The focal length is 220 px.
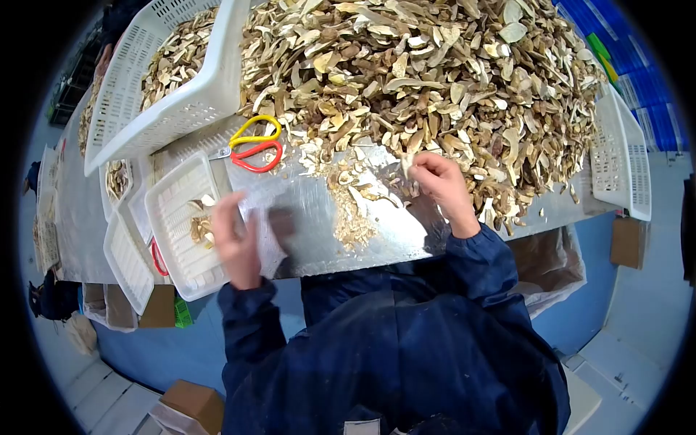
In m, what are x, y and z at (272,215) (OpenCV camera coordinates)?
(-0.158, -0.028, 0.383)

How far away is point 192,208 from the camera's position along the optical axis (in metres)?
0.36

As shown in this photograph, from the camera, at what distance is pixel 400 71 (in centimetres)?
24.7

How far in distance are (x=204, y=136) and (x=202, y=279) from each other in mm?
307

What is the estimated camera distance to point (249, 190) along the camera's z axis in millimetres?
372

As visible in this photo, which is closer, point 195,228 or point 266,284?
point 266,284

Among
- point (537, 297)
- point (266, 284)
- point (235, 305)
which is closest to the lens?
point (235, 305)

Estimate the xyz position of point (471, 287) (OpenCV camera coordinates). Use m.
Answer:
(0.184, 0.093, 0.327)

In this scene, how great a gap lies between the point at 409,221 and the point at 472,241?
126 millimetres

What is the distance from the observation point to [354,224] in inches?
15.09

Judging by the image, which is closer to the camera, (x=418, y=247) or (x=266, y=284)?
(x=266, y=284)

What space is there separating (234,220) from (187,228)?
0.21 m

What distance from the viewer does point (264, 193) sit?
1.226 feet

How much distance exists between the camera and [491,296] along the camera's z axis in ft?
1.03

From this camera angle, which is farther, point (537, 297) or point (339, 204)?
point (537, 297)

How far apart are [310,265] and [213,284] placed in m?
0.22

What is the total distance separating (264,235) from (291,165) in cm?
13.7

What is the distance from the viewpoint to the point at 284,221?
38.5cm

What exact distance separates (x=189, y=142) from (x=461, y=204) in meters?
0.54

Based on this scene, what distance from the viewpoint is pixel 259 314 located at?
27.8 cm

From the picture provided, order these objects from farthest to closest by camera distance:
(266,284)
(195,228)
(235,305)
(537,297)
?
(537,297), (195,228), (266,284), (235,305)

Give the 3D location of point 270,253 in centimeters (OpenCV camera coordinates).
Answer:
(-16.4, 4.2, 38.8)

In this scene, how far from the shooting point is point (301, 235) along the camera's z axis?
0.39 m
